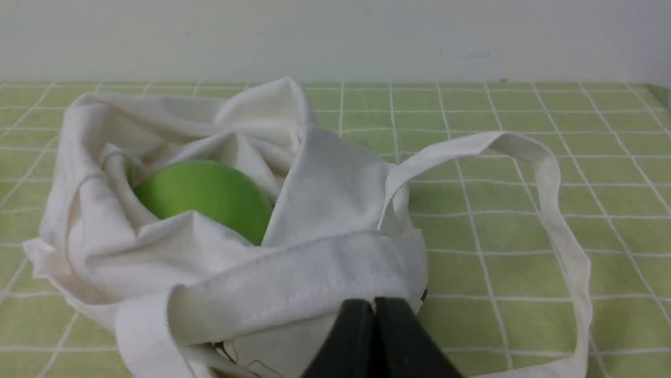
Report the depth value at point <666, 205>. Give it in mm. Roughly 418 mm
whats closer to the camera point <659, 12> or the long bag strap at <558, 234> The long bag strap at <558, 234>
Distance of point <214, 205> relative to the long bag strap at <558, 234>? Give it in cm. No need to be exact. Roughly 17 cm
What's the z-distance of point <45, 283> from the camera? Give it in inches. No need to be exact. Roughly 14 in
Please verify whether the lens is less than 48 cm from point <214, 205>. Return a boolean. True
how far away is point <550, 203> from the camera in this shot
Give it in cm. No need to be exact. Roughly 28 cm
